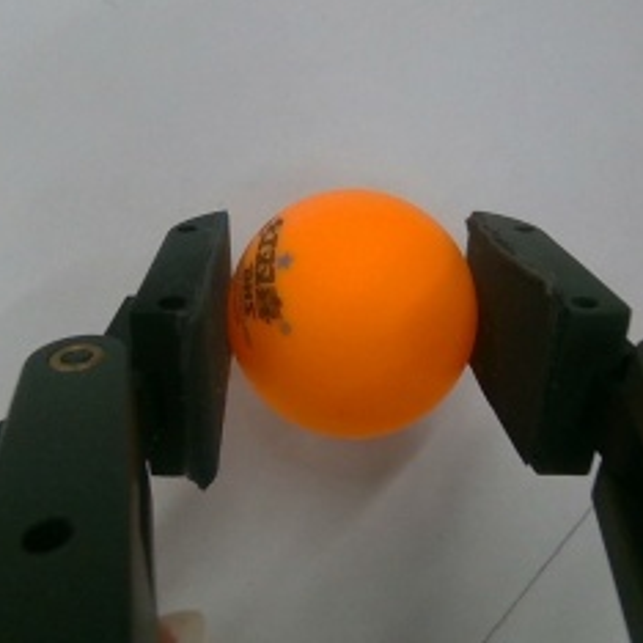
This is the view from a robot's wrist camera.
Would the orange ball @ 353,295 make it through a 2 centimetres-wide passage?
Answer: no
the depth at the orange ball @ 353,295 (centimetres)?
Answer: 8.4 centimetres
